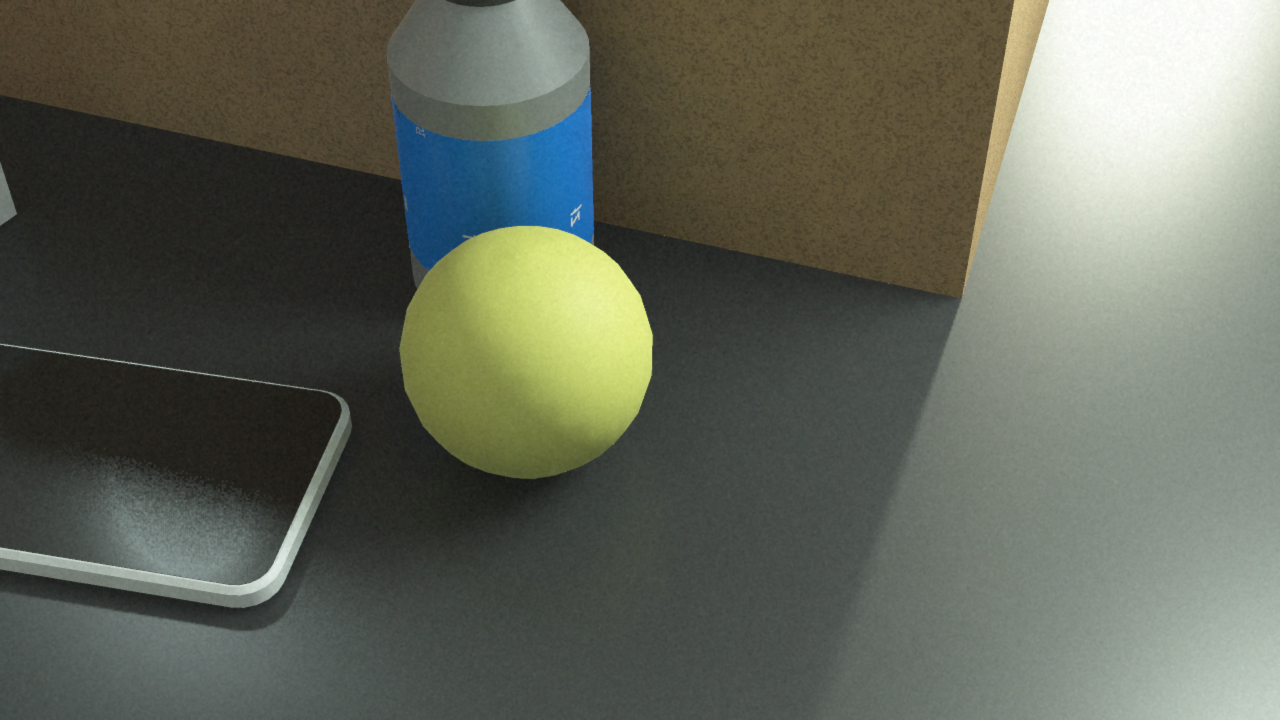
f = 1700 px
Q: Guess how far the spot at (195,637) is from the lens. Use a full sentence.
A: The spot at (195,637) appears at a camera distance of 42.4 centimeters.
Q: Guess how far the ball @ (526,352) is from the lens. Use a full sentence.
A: The ball @ (526,352) appears at a camera distance of 41.7 centimeters.
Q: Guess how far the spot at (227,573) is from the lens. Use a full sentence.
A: The spot at (227,573) appears at a camera distance of 42.9 centimeters.
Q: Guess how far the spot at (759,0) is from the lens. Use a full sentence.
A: The spot at (759,0) appears at a camera distance of 47.0 centimeters.
